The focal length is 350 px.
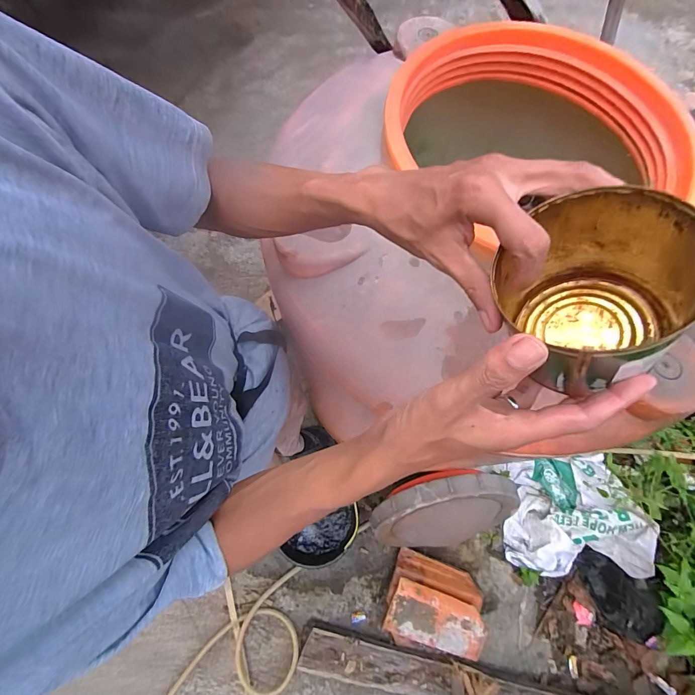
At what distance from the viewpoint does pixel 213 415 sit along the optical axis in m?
0.32

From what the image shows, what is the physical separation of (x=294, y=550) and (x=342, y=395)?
86.7cm

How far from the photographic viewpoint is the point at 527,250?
20.2 centimetres

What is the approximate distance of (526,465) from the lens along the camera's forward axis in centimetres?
132.8

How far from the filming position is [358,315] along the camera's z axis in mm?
457

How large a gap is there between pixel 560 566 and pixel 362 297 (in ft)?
4.35

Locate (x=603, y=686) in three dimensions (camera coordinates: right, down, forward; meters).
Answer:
(0.819, 1.085, 1.127)

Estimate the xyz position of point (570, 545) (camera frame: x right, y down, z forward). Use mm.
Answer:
(765, 682, 1209)

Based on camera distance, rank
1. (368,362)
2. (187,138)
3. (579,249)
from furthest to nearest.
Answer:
(368,362)
(187,138)
(579,249)

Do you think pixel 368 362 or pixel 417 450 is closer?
pixel 417 450

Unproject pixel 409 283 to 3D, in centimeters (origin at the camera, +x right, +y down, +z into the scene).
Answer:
(8.0, -8.2, 45.2)

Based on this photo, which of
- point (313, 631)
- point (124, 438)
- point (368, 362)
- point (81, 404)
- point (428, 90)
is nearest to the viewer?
point (81, 404)

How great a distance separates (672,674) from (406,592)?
34.39 inches

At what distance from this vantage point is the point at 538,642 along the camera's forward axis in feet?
3.84

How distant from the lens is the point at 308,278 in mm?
484

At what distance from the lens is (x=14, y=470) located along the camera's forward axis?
0.17 meters

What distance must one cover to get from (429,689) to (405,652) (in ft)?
0.36

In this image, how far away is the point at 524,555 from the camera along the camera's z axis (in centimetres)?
122.3

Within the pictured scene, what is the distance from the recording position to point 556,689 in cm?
109.5

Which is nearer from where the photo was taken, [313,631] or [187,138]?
[187,138]

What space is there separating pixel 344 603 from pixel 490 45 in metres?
1.52

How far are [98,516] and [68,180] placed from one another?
7.82 inches
